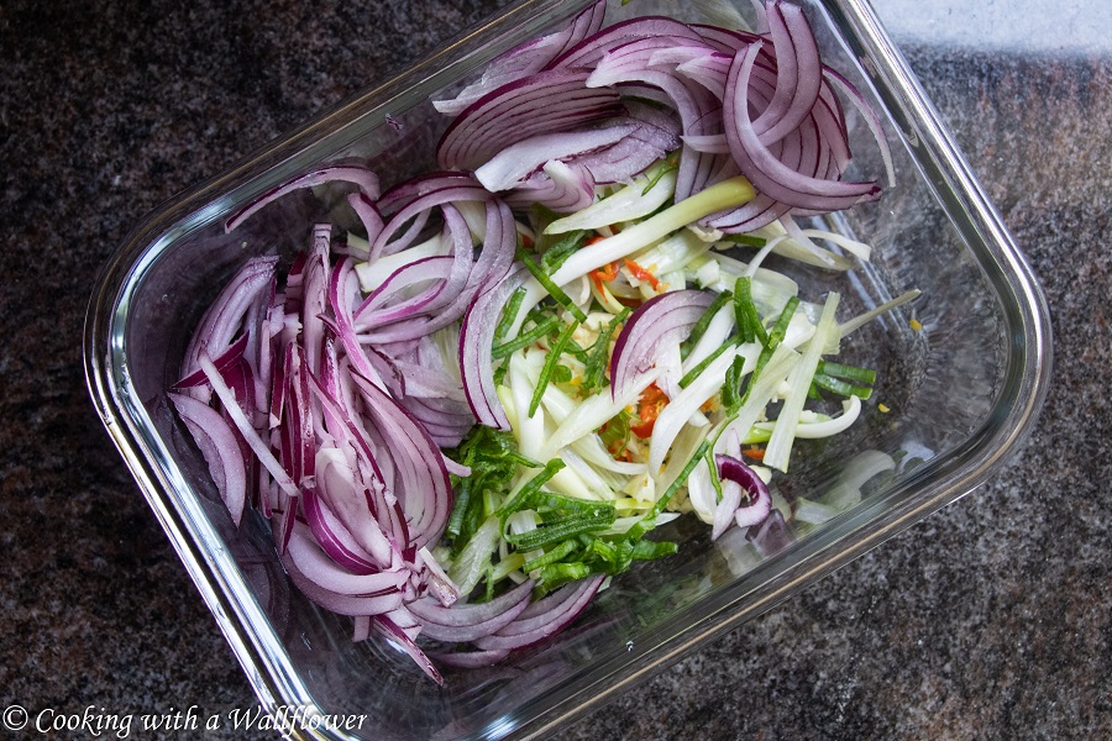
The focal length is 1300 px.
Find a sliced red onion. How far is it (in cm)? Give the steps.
Location: (523, 116)
Edges: (436, 148), (614, 92)
Apparent size = sqrt((614 - 436)**2 + (148 - 92)**2) = 187 px
Actual size ~ 5.5 cm
Distance from the camera = focal length * actual size / apparent size = 1300 * 5.5 / 187 = 38.2 cm
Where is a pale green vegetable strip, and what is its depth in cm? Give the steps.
Location: (656, 227)
Edges: (530, 306), (748, 183)
Apparent size = sqrt((748 - 530)**2 + (306 - 183)**2) = 250 px
Actual size ~ 7.7 cm
Distance from the camera = focal length * actual size / apparent size = 1300 * 7.7 / 250 = 40.0 cm
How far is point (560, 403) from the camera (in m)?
0.402
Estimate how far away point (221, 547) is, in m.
0.370
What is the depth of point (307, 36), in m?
0.424
